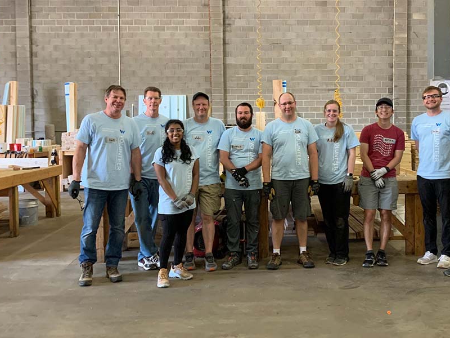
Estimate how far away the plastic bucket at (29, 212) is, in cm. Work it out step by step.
Endpoints: (28, 198), (28, 225)
Real span ≈ 38.8 cm
Apparent span = 225 - 198 = 27 px
Focal length ≈ 540 px
Distance = focal length * real span / apparent span = 540 * 38.8 / 27 = 776.0 cm
